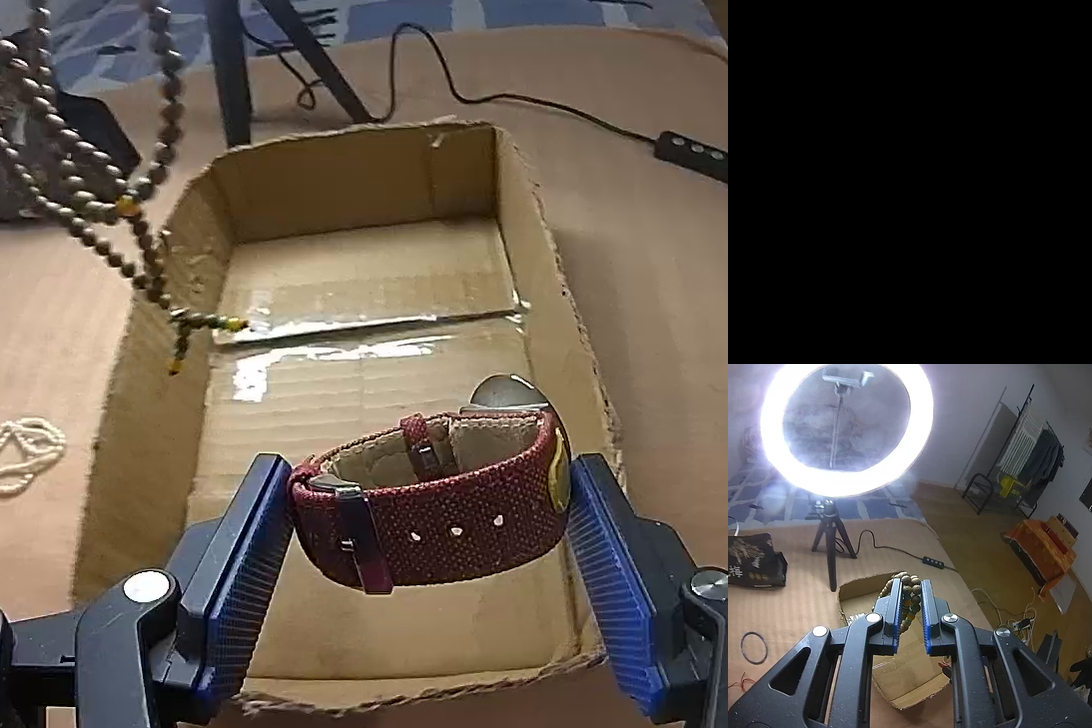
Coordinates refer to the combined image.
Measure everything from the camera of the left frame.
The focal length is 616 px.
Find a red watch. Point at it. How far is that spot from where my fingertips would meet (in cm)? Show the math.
Where the fingertips would meet: at (435, 477), depth ≈ 12.9 cm
Red watch: at (444, 514), depth ≈ 9.7 cm
Forward = object depth − fingertip depth = 9.7 − 12.9 = -3.2 cm
Right of the fingertips ≈ 0.1 cm
Down from the fingertips ≈ -0.3 cm
Total distance = √(forward² + right² + down²) = √((-3.2)² + 0.1² + (-0.3)²) = 3.2 cm
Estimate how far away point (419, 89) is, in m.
0.46
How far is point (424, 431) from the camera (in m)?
0.13
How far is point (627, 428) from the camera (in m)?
0.25
